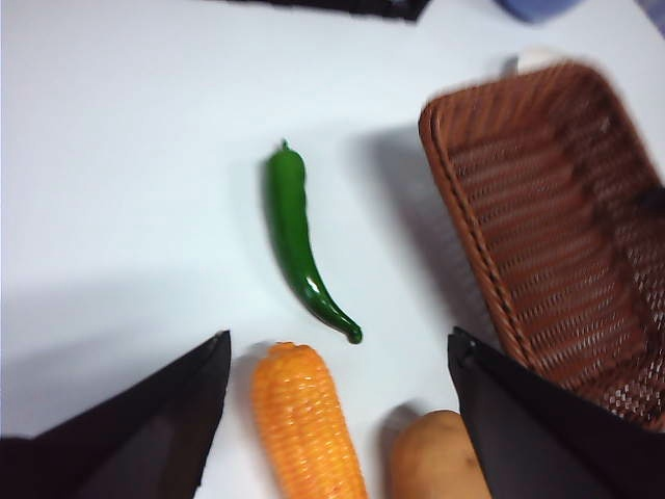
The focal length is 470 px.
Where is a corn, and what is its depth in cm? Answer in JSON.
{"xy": [298, 416], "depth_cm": 26.6}
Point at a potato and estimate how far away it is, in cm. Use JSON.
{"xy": [434, 465], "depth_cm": 27.6}
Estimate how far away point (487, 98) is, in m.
0.397
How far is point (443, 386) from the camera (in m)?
0.365
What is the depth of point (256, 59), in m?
0.445
